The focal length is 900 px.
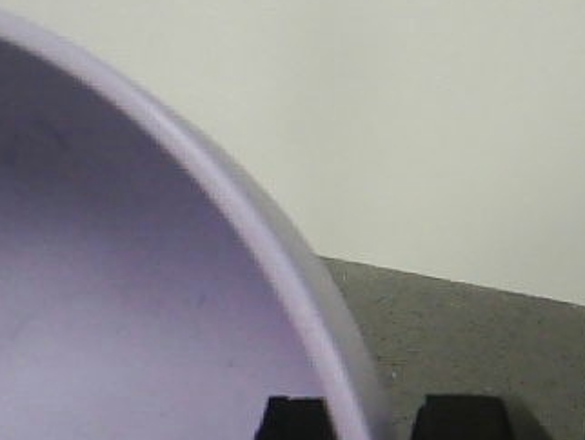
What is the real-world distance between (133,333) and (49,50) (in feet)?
0.199

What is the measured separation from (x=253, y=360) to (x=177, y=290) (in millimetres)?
17

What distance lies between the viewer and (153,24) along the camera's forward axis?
2.216 ft

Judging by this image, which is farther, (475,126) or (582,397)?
(475,126)

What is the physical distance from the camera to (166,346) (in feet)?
0.492

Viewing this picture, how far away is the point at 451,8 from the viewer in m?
0.590

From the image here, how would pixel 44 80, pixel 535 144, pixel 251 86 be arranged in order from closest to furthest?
1. pixel 44 80
2. pixel 535 144
3. pixel 251 86

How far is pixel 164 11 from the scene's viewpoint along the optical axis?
66.8 cm

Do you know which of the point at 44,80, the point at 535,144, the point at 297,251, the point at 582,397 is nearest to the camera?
the point at 297,251

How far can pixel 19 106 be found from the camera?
0.129 metres

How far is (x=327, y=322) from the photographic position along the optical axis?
0.091m

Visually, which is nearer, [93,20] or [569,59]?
[569,59]

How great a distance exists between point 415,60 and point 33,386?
493 millimetres

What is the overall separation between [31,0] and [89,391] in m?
0.600

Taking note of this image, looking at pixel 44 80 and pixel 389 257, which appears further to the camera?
pixel 389 257

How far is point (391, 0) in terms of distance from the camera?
0.603 metres

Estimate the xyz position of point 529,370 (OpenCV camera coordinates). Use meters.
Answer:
(0.154, 0.098, 0.575)

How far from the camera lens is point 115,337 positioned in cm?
15.4

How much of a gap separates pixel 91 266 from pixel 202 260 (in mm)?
23

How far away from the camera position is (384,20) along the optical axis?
61.1cm

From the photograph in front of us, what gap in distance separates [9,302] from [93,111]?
48 millimetres

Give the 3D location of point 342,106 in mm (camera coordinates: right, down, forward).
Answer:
(36, -82, 650)

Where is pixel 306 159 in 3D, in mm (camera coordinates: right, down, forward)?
(10, -46, 679)
